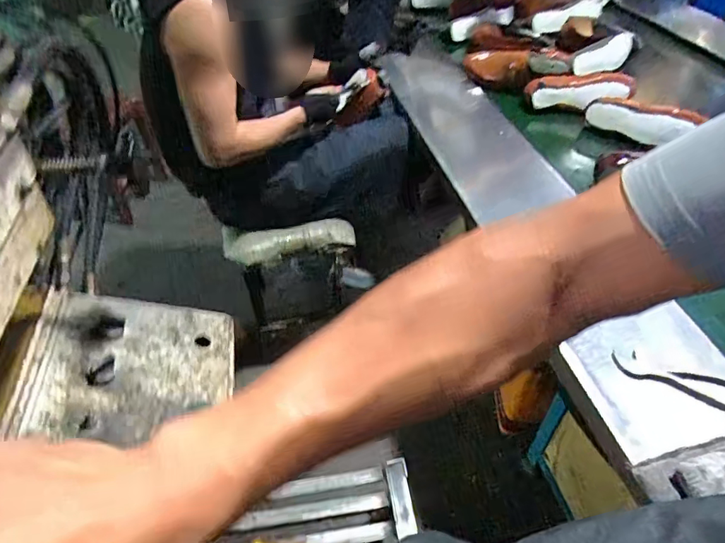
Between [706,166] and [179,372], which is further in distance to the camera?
[179,372]

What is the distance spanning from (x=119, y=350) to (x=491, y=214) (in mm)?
1224

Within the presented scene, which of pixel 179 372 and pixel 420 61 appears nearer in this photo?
pixel 179 372

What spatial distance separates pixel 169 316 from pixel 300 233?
2.001 feet

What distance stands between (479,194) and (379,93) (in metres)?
0.465

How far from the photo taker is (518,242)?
0.274 metres

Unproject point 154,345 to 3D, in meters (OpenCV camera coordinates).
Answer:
(-0.263, 0.094, 0.623)

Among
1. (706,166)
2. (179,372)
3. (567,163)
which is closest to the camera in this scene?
(706,166)

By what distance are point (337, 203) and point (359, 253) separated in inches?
7.28

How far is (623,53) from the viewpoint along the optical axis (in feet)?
5.034

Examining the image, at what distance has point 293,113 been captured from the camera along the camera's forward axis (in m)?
1.079

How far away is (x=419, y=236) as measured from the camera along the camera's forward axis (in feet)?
4.944

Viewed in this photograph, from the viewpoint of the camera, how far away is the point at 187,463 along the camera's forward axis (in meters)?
0.234

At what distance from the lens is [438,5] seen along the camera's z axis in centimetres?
206.3

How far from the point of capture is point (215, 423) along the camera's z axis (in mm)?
248

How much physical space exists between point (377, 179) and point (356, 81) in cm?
25.6

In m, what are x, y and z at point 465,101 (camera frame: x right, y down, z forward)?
(0.279, -0.463, 1.345)

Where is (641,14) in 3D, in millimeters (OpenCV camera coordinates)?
(1108, -1021, 1959)

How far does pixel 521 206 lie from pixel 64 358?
4.429 feet

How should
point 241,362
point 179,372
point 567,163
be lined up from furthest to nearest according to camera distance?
point 241,362
point 567,163
point 179,372

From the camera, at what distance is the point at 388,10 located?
1.525 meters

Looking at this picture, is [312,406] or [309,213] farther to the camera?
[309,213]

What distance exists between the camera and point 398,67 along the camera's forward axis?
4.938 ft
